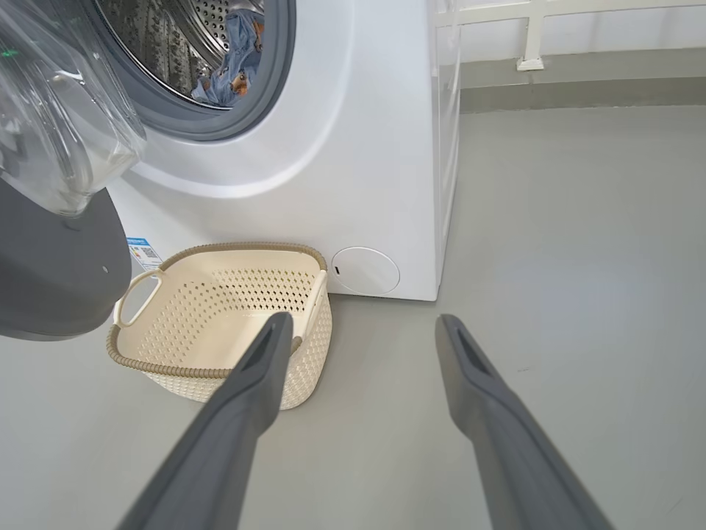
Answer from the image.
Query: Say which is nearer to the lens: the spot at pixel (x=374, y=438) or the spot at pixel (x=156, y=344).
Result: The spot at pixel (x=374, y=438)
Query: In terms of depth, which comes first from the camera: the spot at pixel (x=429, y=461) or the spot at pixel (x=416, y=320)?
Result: The spot at pixel (x=429, y=461)
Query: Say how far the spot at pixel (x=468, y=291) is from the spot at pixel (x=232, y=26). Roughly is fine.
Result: 51 cm
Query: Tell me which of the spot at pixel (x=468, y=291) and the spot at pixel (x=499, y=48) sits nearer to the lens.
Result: The spot at pixel (x=468, y=291)
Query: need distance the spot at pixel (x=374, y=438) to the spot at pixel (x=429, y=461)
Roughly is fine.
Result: 7 cm
